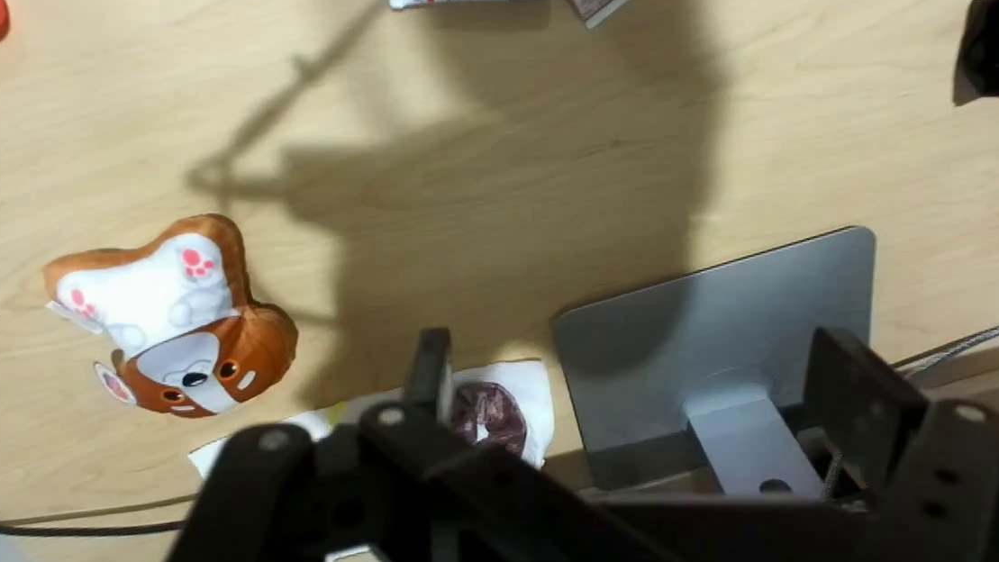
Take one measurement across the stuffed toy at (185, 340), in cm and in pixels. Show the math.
Actual size ~ 11.3 cm
Edges: (132, 248), (227, 410)
Apparent size = sqrt((227 - 132)**2 + (410 - 248)**2) = 188 px
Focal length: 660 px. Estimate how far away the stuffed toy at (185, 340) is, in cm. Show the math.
Distance = focal length * actual size / apparent size = 660 * 11.3 / 188 = 39.7 cm
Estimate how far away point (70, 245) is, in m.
0.404
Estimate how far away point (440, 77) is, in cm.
37.9
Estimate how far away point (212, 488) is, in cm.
9.6
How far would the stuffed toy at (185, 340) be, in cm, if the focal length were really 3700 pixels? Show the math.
Distance = focal length * actual size / apparent size = 3700 * 11.3 / 188 = 222.4 cm
